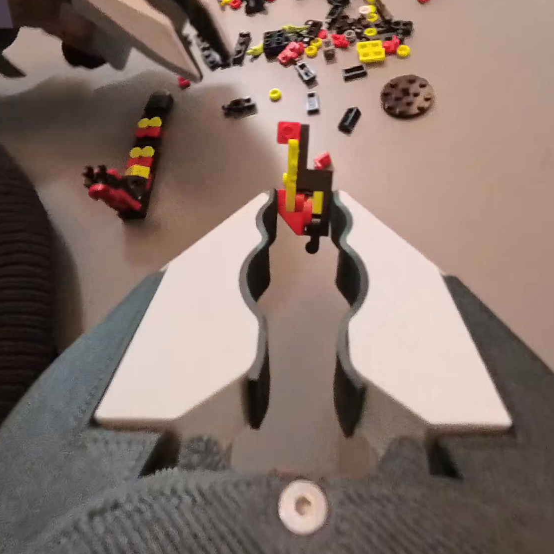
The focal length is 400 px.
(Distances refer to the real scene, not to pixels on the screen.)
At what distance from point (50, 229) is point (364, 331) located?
250mm

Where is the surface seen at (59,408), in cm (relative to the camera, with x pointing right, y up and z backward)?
(-3.5, -2.1, -7.1)

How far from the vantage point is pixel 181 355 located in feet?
0.255

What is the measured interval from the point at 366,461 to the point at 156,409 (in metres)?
0.136

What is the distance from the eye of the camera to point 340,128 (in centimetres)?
23.4

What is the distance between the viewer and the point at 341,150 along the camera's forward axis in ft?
0.763

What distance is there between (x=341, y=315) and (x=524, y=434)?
13.9 centimetres

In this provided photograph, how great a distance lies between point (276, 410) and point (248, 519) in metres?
0.146

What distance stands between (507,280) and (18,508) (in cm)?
19.3

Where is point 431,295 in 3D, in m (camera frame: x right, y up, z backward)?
(0.034, -0.004, -0.087)

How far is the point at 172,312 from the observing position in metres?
0.086

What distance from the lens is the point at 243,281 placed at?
0.305 ft

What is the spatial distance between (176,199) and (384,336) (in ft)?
0.657

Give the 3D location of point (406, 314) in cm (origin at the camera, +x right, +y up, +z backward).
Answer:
(2.7, -0.7, -8.3)

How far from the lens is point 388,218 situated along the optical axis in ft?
0.693

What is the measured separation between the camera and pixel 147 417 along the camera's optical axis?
6.8cm

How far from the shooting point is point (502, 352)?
0.074 metres

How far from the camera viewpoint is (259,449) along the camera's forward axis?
192 millimetres
